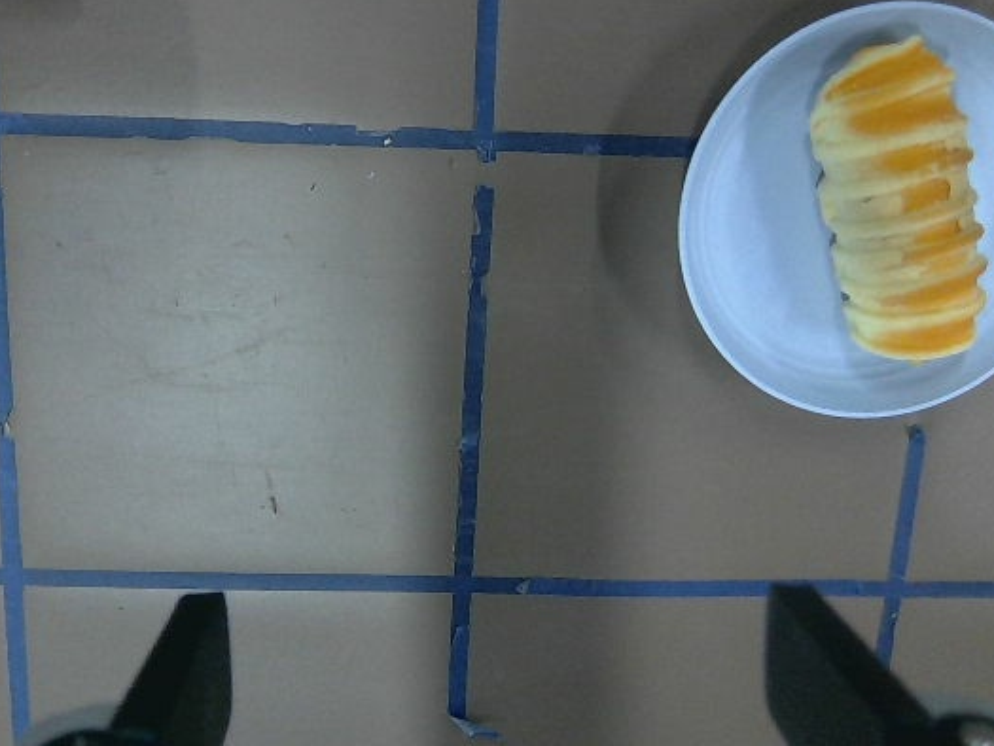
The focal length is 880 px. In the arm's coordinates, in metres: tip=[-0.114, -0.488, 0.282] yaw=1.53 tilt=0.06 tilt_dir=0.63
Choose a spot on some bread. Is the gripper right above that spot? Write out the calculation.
Bread: at (890, 125)
Spot straight below the gripper: (427, 315)
Error right in the image ≈ 0.207 m
Error up in the image ≈ 0.089 m
Image right, in the arm's axes = (cos(yaw), sin(yaw)) = (cos(1.53), sin(1.53)) = (0.041, 0.999)
Image up, in the arm's axes = (-sin(yaw), cos(yaw)) = (-0.999, 0.041)
Move = error right · image right + error up · image up = 0.207 · (0.041, 0.999) + 0.089 · (-0.999, 0.041) = (-0.080, 0.210) m
Target = tip + move = (-0.114, -0.488) + (-0.080, 0.210) = (-0.194, -0.278) m
Distance to move = √((-0.080)² + 0.210²) = 0.225 m
Lined up (within 0.02 m)? 0.225 ≥ 0.02, so no
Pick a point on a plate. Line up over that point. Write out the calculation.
Plate: at (760, 277)
Spot straight below the gripper: (427, 315)
Error right in the image ≈ 0.169 m
Error up in the image ≈ 0.016 m
Image right, in the arm's axes = (cos(yaw), sin(yaw)) = (cos(1.53), sin(1.53)) = (0.041, 0.999)
Image up, in the arm's axes = (-sin(yaw), cos(yaw)) = (-0.999, 0.041)
Move = error right · image right + error up · image up = 0.169 · (0.041, 0.999) + 0.016 · (-0.999, 0.041) = (-0.009, 0.169) m
Target = tip + move = (-0.114, -0.488) + (-0.009, 0.169) = (-0.123, -0.319) m
Distance to move = √((-0.009)² + 0.169²) = 0.169 m
Already lined up (within 0.02 m)? 0.169 ≥ 0.02, so no
